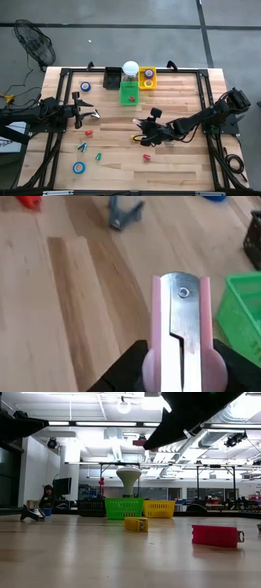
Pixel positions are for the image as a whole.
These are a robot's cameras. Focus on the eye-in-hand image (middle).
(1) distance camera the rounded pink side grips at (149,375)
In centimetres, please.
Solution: approx. 8 cm
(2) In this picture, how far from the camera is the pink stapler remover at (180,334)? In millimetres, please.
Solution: approx. 94 mm
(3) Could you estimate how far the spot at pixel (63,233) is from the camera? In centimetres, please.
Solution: approx. 34 cm
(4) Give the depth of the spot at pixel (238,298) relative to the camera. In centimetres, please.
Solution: approx. 27 cm
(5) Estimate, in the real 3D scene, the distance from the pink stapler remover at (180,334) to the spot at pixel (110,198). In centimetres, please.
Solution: approx. 31 cm
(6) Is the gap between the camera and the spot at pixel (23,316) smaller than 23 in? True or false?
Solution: true
